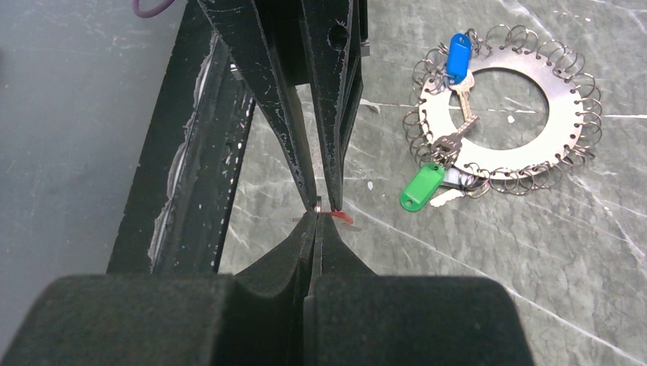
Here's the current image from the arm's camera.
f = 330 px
In a right-to-left scan of the image, is the blue tag at pixel [459, 56] met after or before the midpoint?
Before.
To slide the green tag at pixel [423, 186] toward the centre of the photo, which side of it should I push, left or right?
Right.
